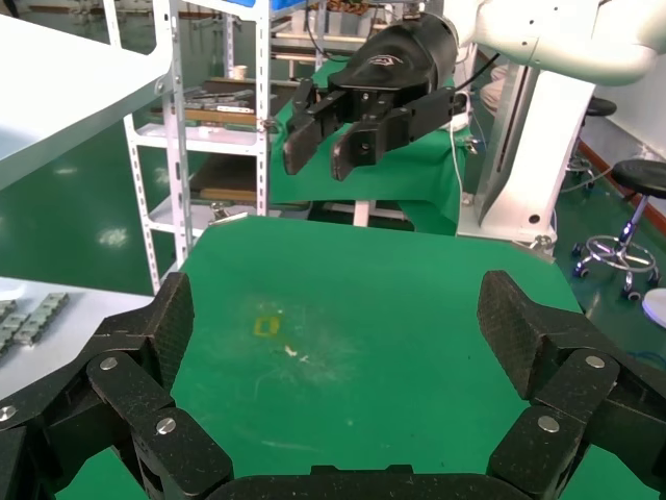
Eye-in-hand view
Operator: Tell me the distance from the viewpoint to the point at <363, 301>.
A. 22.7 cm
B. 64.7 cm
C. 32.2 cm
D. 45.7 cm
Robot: B. 64.7 cm
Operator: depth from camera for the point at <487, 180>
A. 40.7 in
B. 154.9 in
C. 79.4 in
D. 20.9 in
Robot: C. 79.4 in
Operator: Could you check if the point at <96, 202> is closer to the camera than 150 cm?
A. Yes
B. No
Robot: B. No
